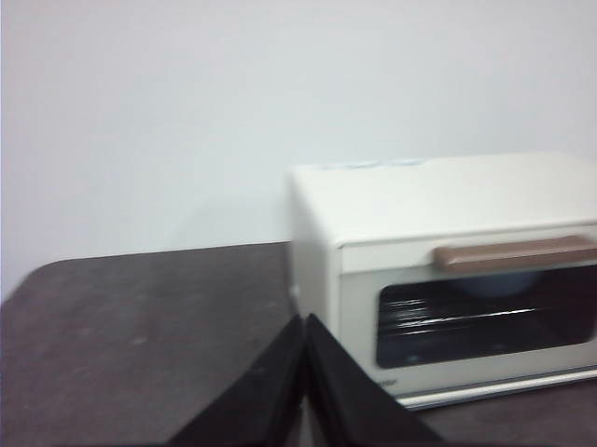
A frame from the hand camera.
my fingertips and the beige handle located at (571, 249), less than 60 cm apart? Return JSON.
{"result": true}
